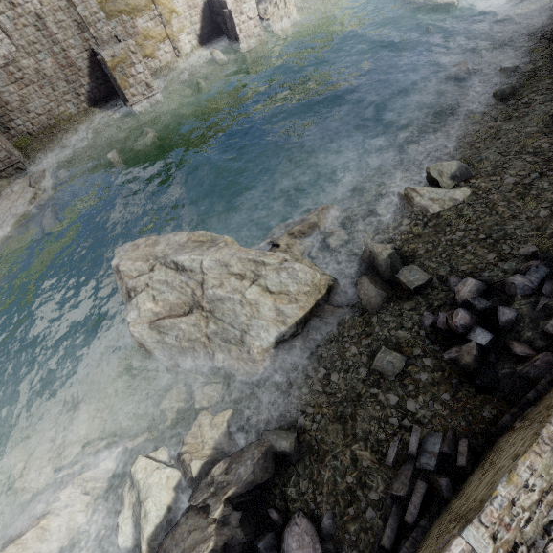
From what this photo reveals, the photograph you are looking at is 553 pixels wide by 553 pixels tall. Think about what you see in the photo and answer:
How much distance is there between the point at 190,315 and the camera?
368 inches

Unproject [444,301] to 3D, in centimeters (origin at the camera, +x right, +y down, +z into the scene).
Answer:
(426, 63, 766)

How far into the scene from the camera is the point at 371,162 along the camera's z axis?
13.7 metres

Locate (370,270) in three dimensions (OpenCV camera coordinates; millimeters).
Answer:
(2923, -203, 9394)

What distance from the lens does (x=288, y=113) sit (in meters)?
18.7

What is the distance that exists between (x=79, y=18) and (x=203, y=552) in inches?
1094

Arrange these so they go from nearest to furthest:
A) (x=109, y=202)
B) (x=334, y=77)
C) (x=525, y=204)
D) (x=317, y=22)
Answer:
(x=525, y=204) → (x=109, y=202) → (x=334, y=77) → (x=317, y=22)

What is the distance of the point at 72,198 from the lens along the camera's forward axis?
1840 cm

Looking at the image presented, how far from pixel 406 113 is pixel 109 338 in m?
17.2

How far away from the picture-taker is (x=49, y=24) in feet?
61.8

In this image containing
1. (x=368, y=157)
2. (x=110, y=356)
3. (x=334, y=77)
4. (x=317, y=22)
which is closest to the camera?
(x=110, y=356)

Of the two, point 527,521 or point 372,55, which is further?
point 372,55

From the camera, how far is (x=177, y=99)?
21.7 meters

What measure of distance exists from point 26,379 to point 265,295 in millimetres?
11369

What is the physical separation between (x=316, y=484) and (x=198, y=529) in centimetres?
253

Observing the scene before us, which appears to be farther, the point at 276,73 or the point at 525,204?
the point at 276,73

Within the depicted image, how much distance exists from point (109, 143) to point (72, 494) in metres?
19.7

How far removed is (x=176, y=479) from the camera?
7814 millimetres

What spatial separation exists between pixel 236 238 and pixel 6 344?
11382 millimetres

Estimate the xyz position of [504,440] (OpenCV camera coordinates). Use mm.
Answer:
(3678, 2637, 4889)

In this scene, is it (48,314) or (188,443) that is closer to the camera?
(188,443)

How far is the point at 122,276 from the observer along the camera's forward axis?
10261 millimetres

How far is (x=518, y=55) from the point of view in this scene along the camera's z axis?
1353 centimetres
